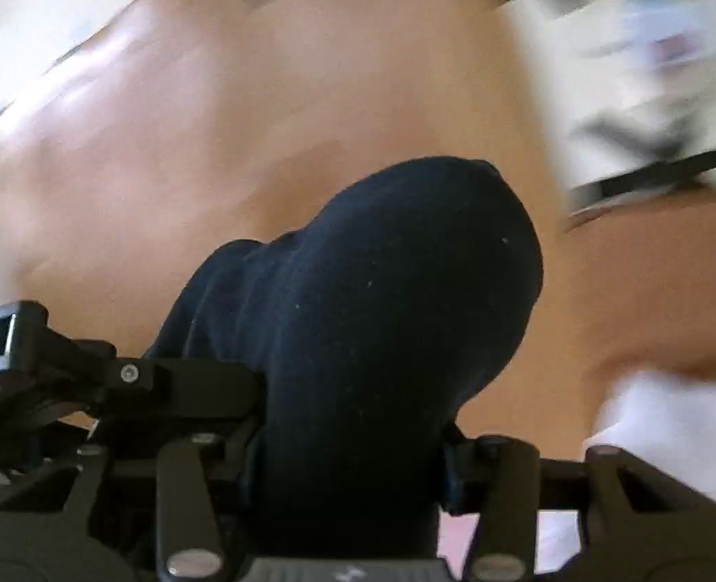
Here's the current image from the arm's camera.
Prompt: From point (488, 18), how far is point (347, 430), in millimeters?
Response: 423 millimeters.

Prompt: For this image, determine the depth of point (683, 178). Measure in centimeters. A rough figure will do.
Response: 37 centimeters.

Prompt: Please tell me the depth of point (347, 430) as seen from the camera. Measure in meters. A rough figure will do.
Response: 0.10 meters.

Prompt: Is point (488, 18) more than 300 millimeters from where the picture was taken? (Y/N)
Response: Y.

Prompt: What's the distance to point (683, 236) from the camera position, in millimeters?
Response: 371 millimeters.

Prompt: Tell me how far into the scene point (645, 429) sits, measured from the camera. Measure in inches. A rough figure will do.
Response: 13 inches.

